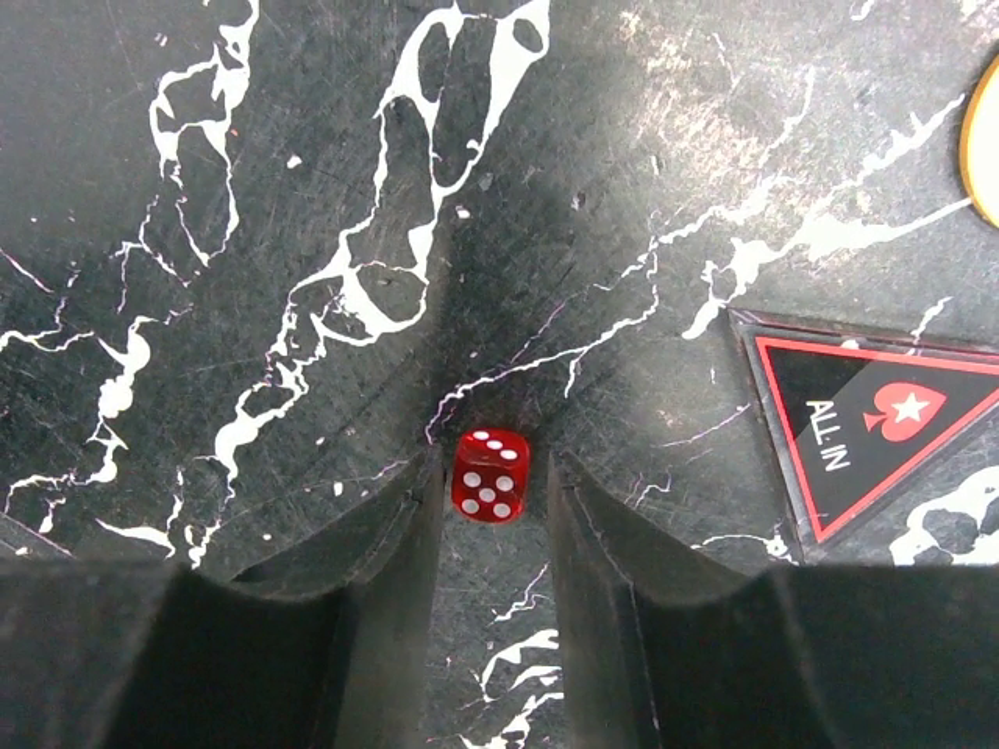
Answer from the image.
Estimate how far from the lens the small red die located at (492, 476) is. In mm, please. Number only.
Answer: 144
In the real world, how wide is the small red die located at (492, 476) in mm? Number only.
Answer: 18
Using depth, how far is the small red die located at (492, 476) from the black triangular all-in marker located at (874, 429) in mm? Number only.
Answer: 89
